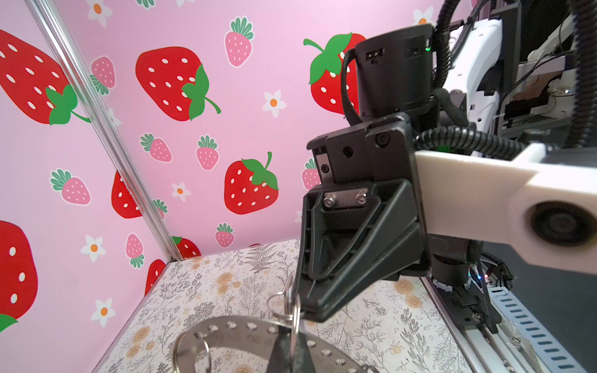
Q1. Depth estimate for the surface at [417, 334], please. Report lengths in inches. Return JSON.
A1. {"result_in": 16.4}

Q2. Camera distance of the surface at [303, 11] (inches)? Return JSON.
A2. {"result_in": 23.2}

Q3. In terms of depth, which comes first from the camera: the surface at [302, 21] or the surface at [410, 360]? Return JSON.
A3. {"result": "surface at [410, 360]"}

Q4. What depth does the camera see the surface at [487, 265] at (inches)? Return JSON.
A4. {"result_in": 19.8}

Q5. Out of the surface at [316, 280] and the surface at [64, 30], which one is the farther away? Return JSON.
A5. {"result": "surface at [64, 30]"}

